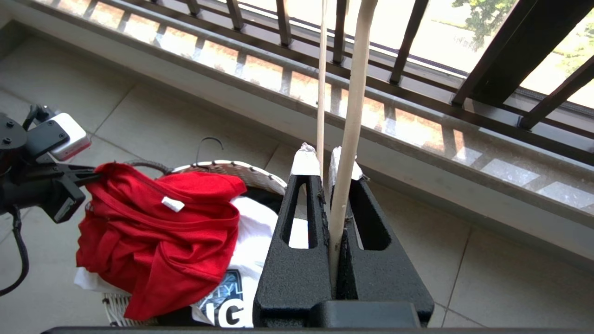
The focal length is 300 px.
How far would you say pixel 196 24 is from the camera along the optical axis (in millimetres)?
735

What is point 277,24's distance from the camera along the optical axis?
67.8 cm

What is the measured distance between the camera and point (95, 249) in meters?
0.44

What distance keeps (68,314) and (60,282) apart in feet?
0.30

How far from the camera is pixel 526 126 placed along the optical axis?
0.53 meters

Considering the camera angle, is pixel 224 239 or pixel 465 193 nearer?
pixel 224 239

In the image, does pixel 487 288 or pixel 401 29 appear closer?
pixel 401 29

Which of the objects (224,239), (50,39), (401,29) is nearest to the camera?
(224,239)

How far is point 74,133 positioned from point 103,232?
0.17 m

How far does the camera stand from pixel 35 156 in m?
0.32

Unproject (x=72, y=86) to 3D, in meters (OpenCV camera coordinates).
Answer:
(-0.818, -0.288, 1.090)

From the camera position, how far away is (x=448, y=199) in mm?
747

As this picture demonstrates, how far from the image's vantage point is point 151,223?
0.44 m

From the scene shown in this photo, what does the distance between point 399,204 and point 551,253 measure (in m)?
0.36

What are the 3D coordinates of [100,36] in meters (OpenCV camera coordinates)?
(-0.581, -0.379, 0.886)

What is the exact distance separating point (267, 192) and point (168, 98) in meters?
0.67

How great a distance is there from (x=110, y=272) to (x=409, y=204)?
2.289 ft

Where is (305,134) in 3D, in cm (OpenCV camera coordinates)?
(1.8, -8.3, 80.9)

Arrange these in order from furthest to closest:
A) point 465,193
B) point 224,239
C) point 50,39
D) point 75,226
1. point 50,39
2. point 75,226
3. point 465,193
4. point 224,239

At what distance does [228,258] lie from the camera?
458 mm

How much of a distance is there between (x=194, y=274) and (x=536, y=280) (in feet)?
2.59

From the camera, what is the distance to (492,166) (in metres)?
0.57

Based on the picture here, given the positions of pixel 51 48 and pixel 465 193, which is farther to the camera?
pixel 51 48
